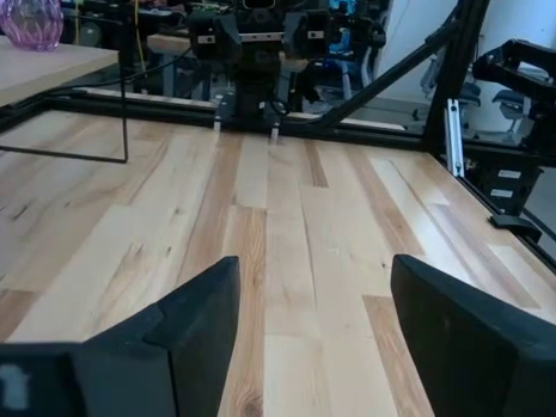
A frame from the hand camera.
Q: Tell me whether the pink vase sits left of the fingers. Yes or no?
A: yes
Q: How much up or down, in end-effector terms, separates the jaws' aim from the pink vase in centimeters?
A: 11.2 up
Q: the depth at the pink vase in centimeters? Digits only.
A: 38.0
